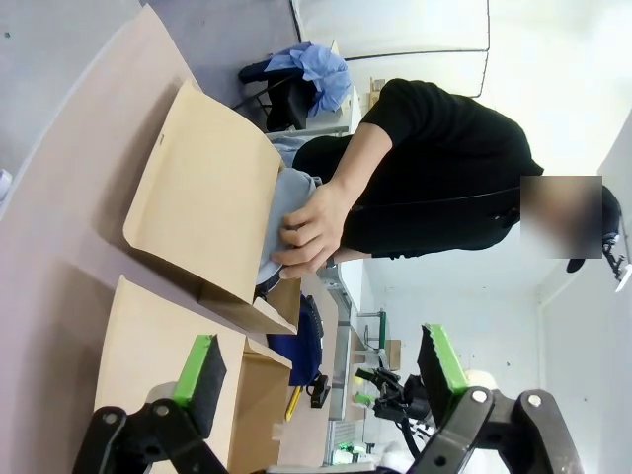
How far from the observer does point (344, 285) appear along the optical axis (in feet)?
4.930

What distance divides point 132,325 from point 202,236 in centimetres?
14.6

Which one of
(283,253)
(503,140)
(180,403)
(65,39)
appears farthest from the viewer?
(503,140)

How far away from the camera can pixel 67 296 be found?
258 mm

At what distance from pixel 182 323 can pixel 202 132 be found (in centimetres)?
23.2

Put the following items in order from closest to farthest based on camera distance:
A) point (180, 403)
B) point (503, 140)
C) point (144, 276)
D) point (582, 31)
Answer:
point (180, 403) < point (144, 276) < point (503, 140) < point (582, 31)

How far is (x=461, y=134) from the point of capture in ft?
2.231

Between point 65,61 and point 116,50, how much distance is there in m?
0.072

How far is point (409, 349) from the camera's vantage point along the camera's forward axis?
4.053 metres

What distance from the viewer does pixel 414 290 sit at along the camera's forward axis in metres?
4.550

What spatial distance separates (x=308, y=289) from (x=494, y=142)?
1.927 ft

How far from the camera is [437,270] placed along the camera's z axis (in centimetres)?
432.9

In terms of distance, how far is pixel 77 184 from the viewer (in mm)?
272

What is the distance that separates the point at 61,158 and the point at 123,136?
0.087 meters

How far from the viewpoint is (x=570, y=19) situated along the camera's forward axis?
2154mm

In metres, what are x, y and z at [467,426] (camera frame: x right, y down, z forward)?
(0.041, 0.049, 0.081)

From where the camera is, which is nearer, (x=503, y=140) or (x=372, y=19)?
(x=503, y=140)

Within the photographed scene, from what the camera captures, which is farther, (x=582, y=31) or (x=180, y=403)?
(x=582, y=31)

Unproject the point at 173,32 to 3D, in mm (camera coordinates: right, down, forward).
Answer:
(-704, -1035, 1451)

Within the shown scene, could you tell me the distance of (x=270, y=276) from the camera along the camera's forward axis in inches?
19.55

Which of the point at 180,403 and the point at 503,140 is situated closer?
the point at 180,403

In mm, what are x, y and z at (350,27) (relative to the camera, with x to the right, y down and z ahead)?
(341, -2171, 3152)

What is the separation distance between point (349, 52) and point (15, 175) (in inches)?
148.05
